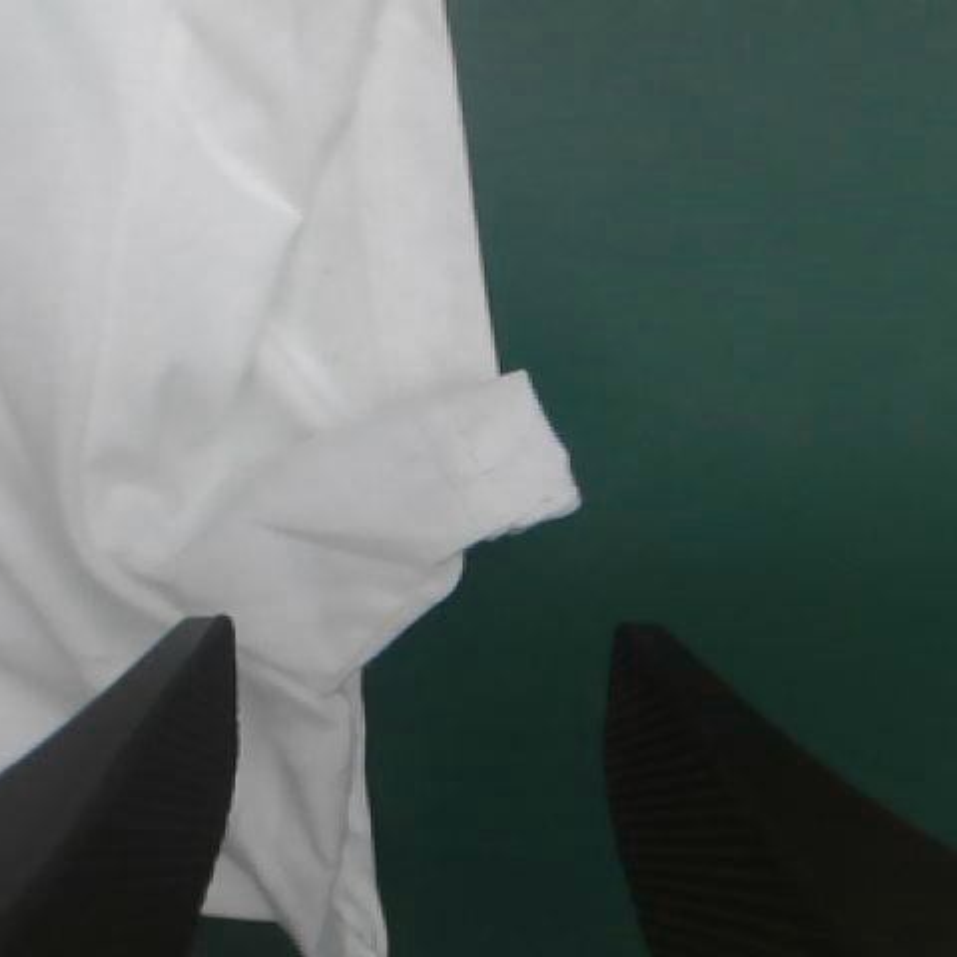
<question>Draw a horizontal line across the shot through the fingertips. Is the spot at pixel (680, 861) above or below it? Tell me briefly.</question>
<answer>The spot at pixel (680, 861) appears below the fingertips in the shot.</answer>
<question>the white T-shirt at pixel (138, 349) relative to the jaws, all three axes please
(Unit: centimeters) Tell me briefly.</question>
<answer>5.4 centimeters left, 2.2 centimeters up and 7.8 centimeters forward, gripper frame.</answer>
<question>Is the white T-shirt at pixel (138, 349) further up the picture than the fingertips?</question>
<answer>Yes.</answer>
